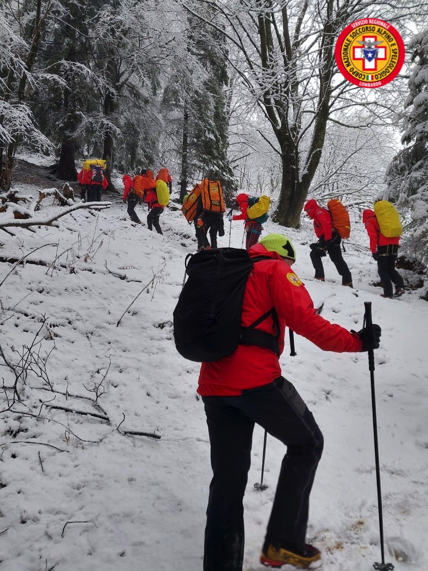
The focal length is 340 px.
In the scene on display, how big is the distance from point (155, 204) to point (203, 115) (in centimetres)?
831

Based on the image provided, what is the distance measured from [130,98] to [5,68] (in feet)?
17.7

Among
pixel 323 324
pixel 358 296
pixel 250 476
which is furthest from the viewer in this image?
pixel 358 296

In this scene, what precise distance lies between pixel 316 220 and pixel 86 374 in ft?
18.6

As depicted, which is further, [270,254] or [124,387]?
[124,387]

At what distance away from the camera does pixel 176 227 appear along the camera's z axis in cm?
1223

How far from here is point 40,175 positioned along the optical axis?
14.8 meters

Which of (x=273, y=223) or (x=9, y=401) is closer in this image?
(x=9, y=401)

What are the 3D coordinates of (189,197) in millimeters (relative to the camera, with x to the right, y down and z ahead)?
(-633, -2231, 8695)

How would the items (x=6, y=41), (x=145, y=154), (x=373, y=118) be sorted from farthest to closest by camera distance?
(x=145, y=154) → (x=373, y=118) → (x=6, y=41)

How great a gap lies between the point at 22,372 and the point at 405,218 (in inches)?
318

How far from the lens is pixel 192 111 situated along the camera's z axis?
15.9 m

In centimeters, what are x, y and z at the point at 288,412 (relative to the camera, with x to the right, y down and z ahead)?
(42, 72, 194)

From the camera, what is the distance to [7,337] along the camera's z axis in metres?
3.86

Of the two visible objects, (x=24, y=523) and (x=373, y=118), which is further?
(x=373, y=118)

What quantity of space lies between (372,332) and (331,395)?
242 centimetres

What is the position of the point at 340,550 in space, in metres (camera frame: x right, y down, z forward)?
(0.83, 1.74, 2.25)

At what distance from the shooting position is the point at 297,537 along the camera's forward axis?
205 centimetres

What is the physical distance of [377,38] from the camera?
9.62 m

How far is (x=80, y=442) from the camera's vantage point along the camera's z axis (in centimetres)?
291

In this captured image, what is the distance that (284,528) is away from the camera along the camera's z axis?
2.03m

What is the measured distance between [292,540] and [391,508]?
3.45 feet

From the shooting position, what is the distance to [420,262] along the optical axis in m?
7.93
